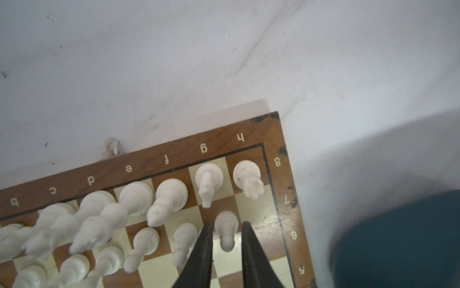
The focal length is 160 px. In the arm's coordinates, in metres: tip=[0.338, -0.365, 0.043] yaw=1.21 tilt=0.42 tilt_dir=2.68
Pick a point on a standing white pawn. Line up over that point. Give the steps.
Standing white pawn: pixel (226, 231)
Where the gripper would land: (226, 232)
Gap right in the image ≈ 0.000 m
Gap up in the image ≈ -0.002 m
Image right, in the arm's axes = (cos(yaw), sin(yaw)) = (cos(1.21), sin(1.21)) = (0.353, 0.936)
Image up, in the arm's axes = (-sin(yaw), cos(yaw)) = (-0.936, 0.353)
Move = gap right × image right + gap up × image up = 0.000 × (0.353, 0.936) + (-0.002) × (-0.936, 0.353) = (0.002, -0.001) m
Goal = tip + move = (0.338, -0.365) + (0.002, -0.001) = (0.340, -0.366) m
Distance to move = √(0.002² + (-0.001)²) = 0.002 m
Lined up before moving (within 0.02 m)? 0.002 < 0.02, so yes
